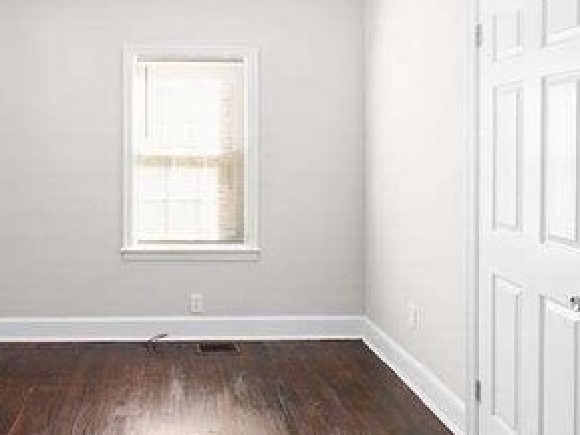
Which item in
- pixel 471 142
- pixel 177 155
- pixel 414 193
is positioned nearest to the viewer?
pixel 471 142

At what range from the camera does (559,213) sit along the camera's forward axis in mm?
2696

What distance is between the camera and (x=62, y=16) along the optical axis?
15.8ft

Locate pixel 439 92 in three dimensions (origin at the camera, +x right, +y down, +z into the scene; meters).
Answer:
(0.74, -0.64, 3.83)

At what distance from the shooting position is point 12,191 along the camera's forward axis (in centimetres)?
485

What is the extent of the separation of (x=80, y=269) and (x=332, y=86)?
215 centimetres

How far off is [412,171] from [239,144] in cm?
138

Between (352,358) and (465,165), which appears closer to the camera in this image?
(465,165)

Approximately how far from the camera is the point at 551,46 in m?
2.71

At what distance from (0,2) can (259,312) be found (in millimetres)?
2769

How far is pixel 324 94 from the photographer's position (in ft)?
16.9

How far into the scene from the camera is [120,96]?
4.92 m

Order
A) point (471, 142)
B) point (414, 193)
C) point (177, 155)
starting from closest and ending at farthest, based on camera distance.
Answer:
point (471, 142) → point (414, 193) → point (177, 155)

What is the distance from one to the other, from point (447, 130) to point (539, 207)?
989mm

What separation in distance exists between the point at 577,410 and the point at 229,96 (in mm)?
3196

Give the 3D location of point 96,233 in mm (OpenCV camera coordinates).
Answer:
(-1331, 111, 4983)

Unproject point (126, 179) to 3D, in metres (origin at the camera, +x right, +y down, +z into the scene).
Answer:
(-1.12, -0.26, 4.96)

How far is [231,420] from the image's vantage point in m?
3.70

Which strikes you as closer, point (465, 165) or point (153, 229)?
point (465, 165)

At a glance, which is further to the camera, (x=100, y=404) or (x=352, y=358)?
(x=352, y=358)

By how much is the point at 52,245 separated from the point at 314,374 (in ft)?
6.39

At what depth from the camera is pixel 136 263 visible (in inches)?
199

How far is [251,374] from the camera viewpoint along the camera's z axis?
4430mm
